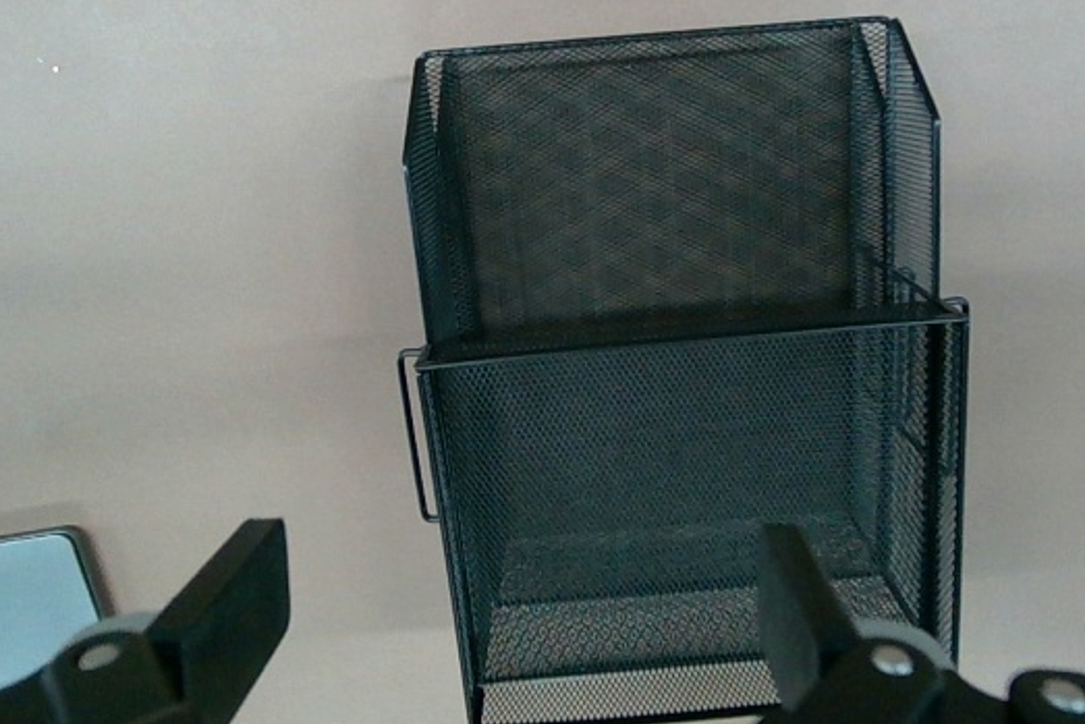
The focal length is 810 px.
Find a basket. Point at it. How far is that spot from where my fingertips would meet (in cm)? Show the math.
Where the fingertips would meet: at (531, 544), depth: about 16.4 cm
Basket: at (696, 341), depth: about 34.8 cm
Ahead = object depth - fingertip depth = 34.8 - 16.4 = 18.4 cm
Right of the fingertips: about 5.9 cm
Down from the fingertips: about -2.1 cm
Distance = sqrt(ahead^2 + right^2 + down^2) = sqrt(18.4^2 + 5.9^2 + (-2.1)^2) = 19.4 cm
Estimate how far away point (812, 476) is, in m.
0.53
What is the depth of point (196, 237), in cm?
49.3
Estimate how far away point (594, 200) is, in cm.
49.1
